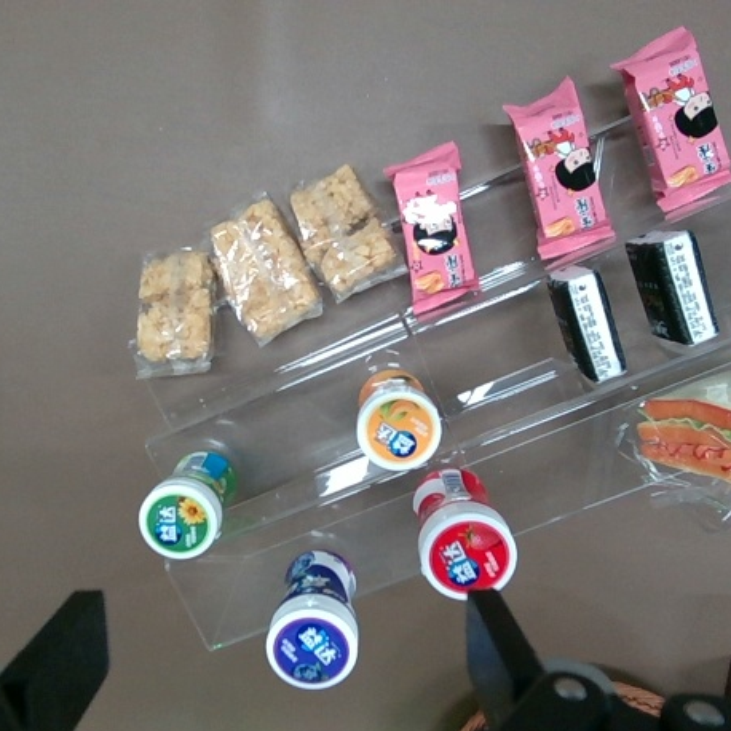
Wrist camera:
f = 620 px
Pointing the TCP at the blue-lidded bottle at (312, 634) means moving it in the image down.
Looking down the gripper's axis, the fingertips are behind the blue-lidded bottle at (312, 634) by 0.20 meters.
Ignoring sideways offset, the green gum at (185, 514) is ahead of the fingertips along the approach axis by 0.26 meters.
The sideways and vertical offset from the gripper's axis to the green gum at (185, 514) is 0.09 meters left and 0.07 meters down.
